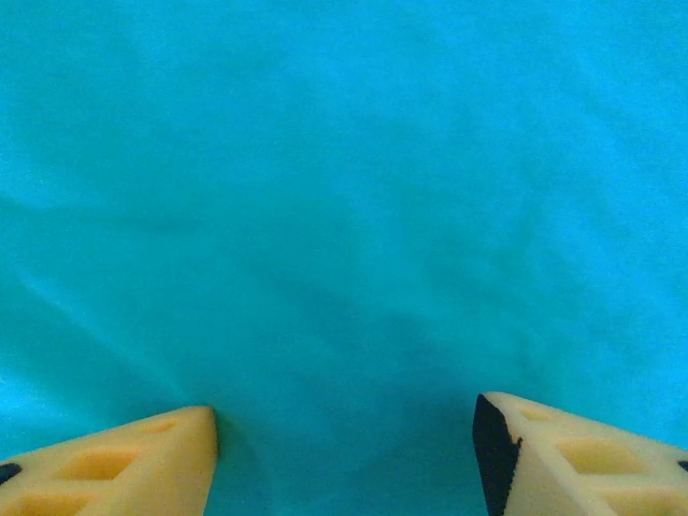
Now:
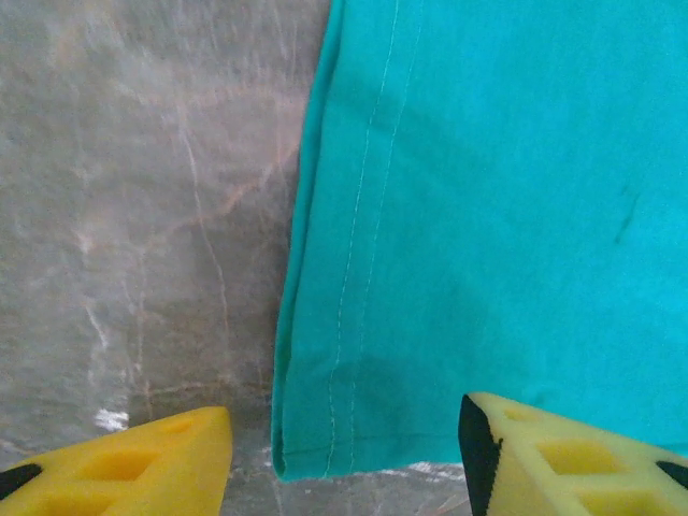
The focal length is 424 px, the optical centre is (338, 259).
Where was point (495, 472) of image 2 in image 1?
on the gripper
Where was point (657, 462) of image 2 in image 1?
on the gripper
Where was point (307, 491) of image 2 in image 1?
out of view
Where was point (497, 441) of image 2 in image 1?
on the gripper
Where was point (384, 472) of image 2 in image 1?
out of view
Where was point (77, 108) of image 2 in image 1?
out of view
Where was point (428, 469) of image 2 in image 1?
out of view
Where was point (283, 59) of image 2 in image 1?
out of view
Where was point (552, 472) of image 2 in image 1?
on the gripper
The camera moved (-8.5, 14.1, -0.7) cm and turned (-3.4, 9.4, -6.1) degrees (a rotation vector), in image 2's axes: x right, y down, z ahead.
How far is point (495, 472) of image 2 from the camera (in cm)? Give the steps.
Same point in image 1: it moves with the camera, so can't triangulate
Depth ~ 7.3 cm
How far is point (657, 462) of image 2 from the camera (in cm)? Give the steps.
Same point in image 1: it moves with the camera, so can't triangulate
Depth ~ 6.1 cm
